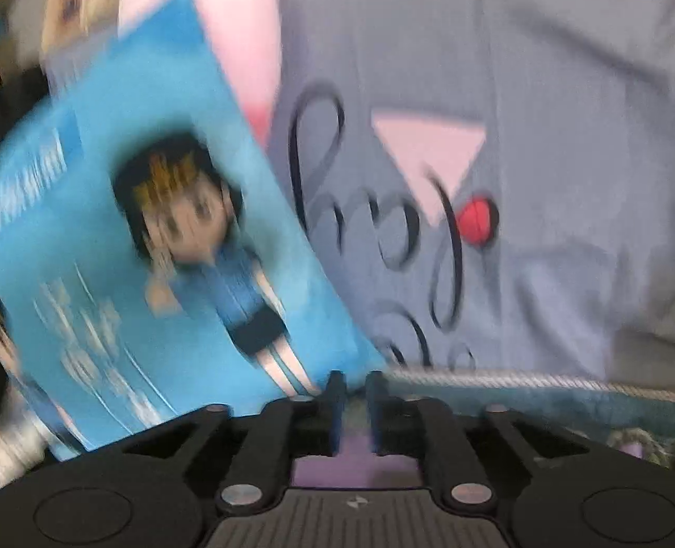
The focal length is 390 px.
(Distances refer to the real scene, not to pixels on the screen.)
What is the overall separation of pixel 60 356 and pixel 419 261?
349 millimetres

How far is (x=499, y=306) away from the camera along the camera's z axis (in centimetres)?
35.5

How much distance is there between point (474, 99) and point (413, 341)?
0.829ft

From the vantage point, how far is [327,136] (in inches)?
14.18

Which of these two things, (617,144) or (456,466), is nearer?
(456,466)

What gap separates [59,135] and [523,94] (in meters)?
0.387

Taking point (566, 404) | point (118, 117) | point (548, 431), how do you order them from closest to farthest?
point (548, 431), point (118, 117), point (566, 404)

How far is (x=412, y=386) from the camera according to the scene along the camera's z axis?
404 mm

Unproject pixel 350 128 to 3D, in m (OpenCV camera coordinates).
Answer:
(0.011, -0.136, 0.347)

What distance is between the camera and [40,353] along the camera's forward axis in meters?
0.270

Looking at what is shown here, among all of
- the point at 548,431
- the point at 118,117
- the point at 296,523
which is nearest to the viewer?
the point at 296,523

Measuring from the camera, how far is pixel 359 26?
30.0 centimetres

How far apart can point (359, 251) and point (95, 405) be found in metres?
0.299

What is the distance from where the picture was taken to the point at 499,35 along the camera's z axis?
0.846ft

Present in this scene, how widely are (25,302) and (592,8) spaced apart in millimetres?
541

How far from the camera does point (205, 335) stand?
0.300 meters

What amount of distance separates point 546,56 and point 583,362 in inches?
11.67

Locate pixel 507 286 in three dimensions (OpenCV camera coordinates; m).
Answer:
(0.161, 0.011, 0.345)

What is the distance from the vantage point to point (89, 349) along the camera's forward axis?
0.899ft

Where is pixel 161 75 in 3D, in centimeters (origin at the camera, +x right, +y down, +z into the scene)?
(-13.2, -14.9, 24.2)

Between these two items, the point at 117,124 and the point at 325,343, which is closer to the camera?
the point at 117,124

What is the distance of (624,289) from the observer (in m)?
0.296

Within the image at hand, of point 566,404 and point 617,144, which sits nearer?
point 617,144
